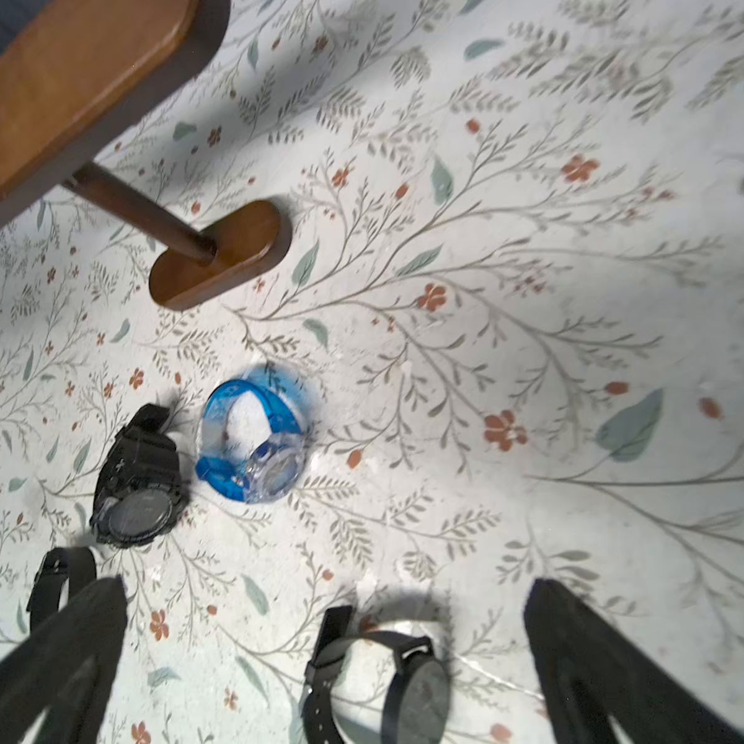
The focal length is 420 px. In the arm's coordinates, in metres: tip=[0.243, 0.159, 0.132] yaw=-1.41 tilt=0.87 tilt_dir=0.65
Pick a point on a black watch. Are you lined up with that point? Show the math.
Black watch: pixel (417, 695)
Spot straight below the gripper: (458, 545)
Error right in the picture ≈ -0.015 m
Error up in the picture ≈ -0.052 m
Picture right, in the arm's axes = (cos(yaw), sin(yaw)) = (cos(-1.41), sin(-1.41)) = (0.160, -0.987)
Picture up, in the arm's axes = (-sin(yaw), cos(yaw)) = (0.987, 0.160)
Move = error right × picture right + error up × picture up = -0.015 × (0.160, -0.987) + (-0.052) × (0.987, 0.160) = (-0.054, 0.006) m
Target = tip + move = (0.243, 0.159) + (-0.054, 0.006) = (0.189, 0.165) m
Distance to move = √((-0.054)² + 0.006²) = 0.054 m
Lined up (within 0.02 m)? 0.054 ≥ 0.02, so no
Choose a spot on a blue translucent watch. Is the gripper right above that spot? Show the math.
Blue translucent watch: pixel (252, 482)
Spot straight below the gripper: (458, 545)
Error right in the picture ≈ -0.099 m
Error up in the picture ≈ 0.026 m
Picture right, in the arm's axes = (cos(yaw), sin(yaw)) = (cos(-1.41), sin(-1.41)) = (0.160, -0.987)
Picture up, in the arm's axes = (-sin(yaw), cos(yaw)) = (0.987, 0.160)
Move = error right × picture right + error up × picture up = -0.099 × (0.160, -0.987) + 0.026 × (0.987, 0.160) = (0.010, 0.102) m
Target = tip + move = (0.243, 0.159) + (0.010, 0.102) = (0.253, 0.261) m
Distance to move = √(0.010² + 0.102²) = 0.102 m
Lined up (within 0.02 m)? 0.102 ≥ 0.02, so no
